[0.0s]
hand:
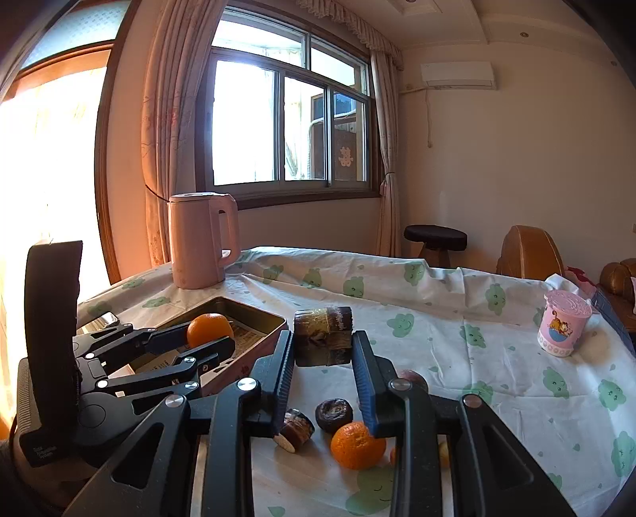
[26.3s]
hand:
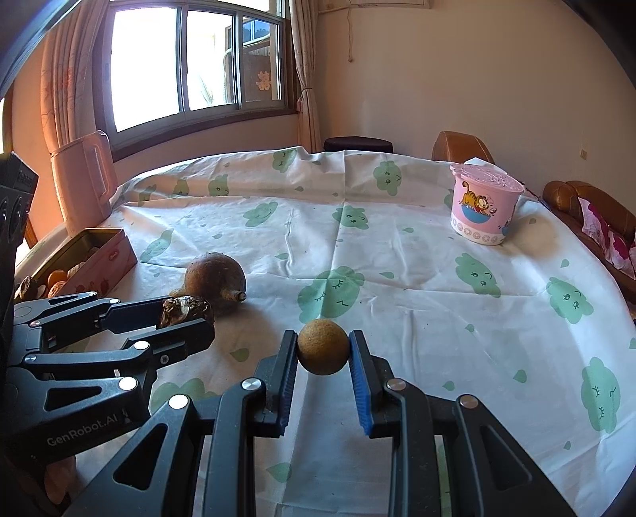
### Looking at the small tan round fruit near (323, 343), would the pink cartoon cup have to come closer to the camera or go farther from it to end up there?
closer

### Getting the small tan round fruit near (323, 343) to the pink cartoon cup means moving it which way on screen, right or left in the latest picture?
right

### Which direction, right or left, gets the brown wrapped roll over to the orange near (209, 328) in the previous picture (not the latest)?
left

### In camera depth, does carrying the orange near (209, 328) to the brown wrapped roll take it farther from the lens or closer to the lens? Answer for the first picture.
closer

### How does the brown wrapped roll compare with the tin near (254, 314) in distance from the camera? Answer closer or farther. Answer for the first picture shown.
closer

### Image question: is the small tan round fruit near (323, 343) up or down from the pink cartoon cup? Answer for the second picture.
down

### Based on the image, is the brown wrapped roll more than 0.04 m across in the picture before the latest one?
no

